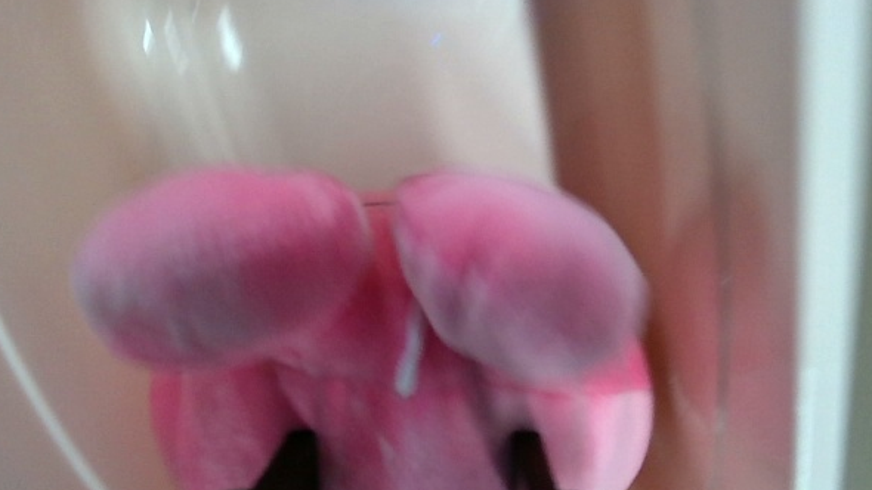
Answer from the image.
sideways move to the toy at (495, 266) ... 0.020 meters right
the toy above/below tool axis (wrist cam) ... 0.060 meters up
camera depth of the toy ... 0.131 meters
